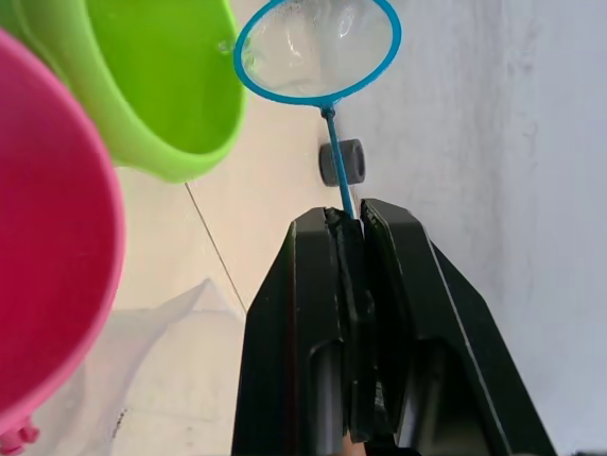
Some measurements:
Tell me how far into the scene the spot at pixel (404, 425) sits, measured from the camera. Around 63 mm.
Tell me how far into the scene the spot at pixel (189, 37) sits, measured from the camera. Around 223 mm.
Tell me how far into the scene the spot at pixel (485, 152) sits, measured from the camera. Around 658 mm.
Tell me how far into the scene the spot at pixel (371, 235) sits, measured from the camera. Around 75 mm.
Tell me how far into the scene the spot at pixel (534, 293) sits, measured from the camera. Around 717 mm.
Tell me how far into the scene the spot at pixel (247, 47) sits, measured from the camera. Around 189 mm.
